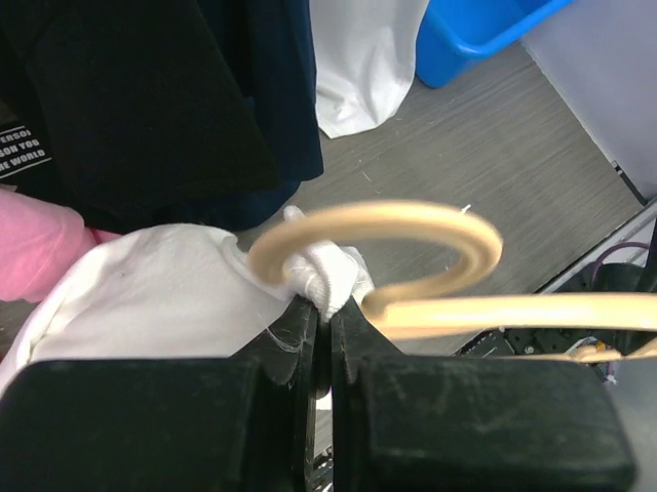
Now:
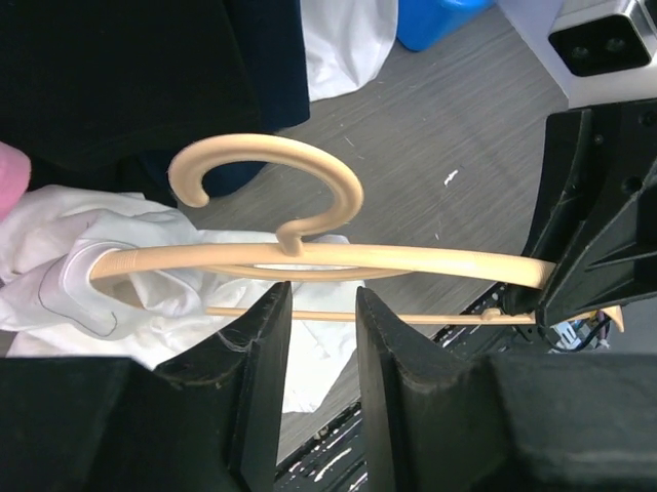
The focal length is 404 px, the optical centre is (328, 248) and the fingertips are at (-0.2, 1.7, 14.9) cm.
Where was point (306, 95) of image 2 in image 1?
[319, 151]
